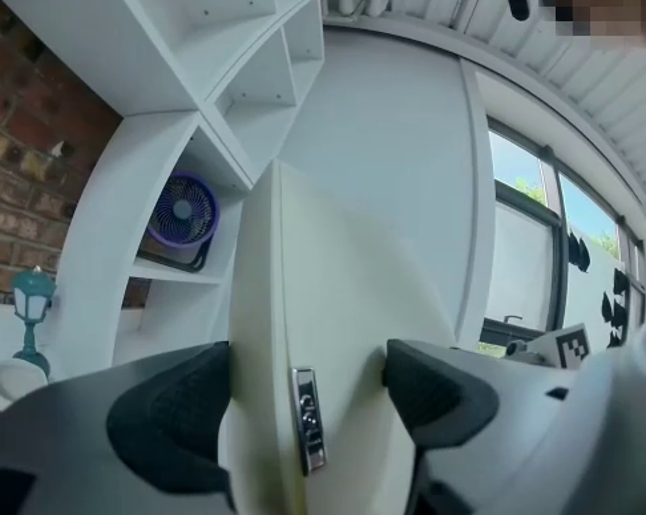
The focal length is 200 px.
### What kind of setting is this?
It is an indoor room with white shelving, a brick wall and windows.

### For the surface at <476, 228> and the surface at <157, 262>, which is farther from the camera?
I'd go with the surface at <476, 228>.

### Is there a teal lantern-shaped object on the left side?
Yes, there is.

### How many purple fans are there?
One

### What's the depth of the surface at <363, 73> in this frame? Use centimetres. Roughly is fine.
80 cm from the camera.

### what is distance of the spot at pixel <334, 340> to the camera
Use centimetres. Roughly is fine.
I'd estimate 8 cm.

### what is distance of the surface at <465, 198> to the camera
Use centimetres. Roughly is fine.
Its depth is about 68 cm.

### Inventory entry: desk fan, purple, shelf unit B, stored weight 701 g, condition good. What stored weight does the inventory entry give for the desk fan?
701 g

